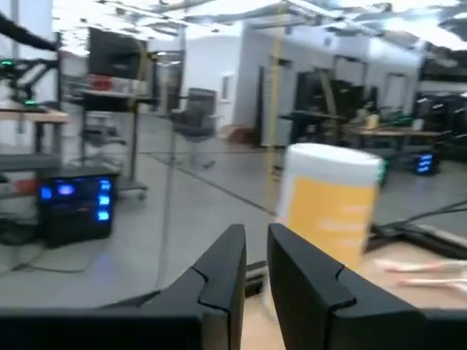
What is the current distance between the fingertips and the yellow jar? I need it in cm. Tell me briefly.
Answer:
Something like 28.4 cm.
